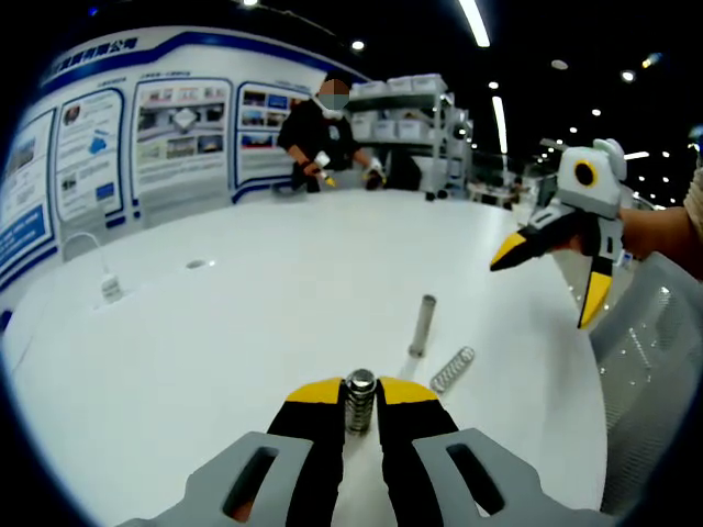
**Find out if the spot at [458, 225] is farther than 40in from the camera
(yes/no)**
no

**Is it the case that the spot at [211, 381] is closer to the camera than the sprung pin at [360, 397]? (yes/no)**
no

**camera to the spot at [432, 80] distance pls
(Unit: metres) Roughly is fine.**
1.70m.

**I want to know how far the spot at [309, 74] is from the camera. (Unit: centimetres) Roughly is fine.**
I'd estimate 200cm.

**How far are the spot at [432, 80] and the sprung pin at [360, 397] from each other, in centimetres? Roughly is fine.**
They're about 266cm apart.

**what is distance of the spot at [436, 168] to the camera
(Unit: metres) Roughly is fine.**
The spot at [436, 168] sits about 2.06m away.

